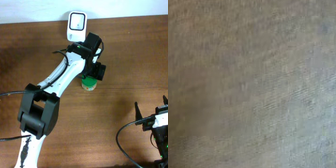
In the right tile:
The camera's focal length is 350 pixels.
Measured from the camera, the surface at (233, 93) is 139 millimeters away.
Relative to the camera, the surface at (258, 16) sits at a depth of 139 millimeters.
Judging by eye, the surface at (199, 84) is 134 millimeters from the camera.
